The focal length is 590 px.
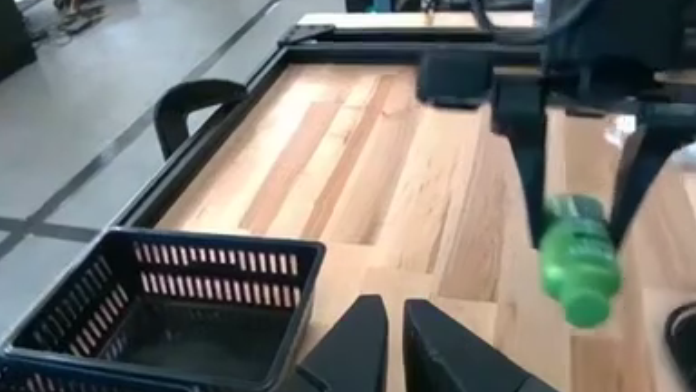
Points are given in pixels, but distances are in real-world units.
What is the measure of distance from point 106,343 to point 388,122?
34.3 centimetres

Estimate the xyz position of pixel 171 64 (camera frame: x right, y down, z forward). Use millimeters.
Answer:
(-924, -683, 3092)

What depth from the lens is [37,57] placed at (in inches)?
135.46

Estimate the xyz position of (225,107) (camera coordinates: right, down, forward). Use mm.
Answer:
(-129, -92, 623)

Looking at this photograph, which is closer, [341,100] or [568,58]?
[568,58]

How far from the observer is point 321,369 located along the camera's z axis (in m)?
0.07

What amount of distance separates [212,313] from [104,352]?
73 millimetres

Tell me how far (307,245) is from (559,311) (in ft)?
0.54

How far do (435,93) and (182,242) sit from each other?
0.612 ft

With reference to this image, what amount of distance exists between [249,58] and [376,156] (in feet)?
8.62

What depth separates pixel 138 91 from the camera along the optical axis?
2848 mm

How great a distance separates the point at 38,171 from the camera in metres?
2.30

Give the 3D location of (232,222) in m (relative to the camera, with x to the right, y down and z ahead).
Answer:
(-0.095, 0.022, 0.481)

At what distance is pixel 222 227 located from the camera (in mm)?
477

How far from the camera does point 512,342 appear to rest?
0.35 metres

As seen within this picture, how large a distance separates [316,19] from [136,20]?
10.841ft

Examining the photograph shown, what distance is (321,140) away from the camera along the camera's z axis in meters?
0.58

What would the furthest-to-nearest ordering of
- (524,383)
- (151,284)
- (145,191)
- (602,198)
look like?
(145,191) → (602,198) → (151,284) → (524,383)

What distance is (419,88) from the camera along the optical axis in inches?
12.84

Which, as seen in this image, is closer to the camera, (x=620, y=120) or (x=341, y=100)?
(x=620, y=120)

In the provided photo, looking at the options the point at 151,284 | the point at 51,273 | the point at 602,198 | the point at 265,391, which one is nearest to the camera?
the point at 265,391

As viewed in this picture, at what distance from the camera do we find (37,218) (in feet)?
6.61
